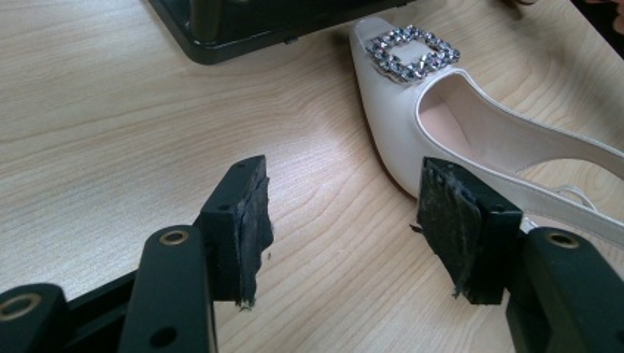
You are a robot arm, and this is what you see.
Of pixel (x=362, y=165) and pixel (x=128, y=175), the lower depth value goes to pixel (x=128, y=175).
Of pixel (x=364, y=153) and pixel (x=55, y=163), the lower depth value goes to pixel (x=55, y=163).
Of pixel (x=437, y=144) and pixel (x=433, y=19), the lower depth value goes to pixel (x=437, y=144).
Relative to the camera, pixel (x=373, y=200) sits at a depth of 19.3 centimetres.
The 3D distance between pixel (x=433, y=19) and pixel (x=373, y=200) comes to 20.2 centimetres.
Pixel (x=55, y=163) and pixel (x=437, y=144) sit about 18.5 centimetres from each other.
